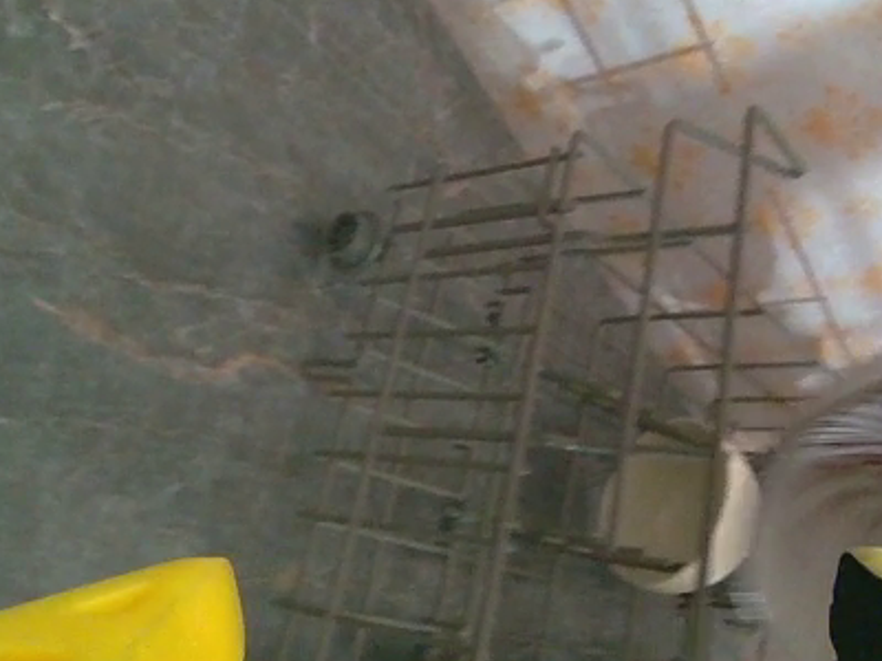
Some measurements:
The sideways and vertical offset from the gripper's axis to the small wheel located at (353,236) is 9.7 cm left and 10.6 cm down.
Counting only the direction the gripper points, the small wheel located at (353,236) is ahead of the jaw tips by 34.5 cm.
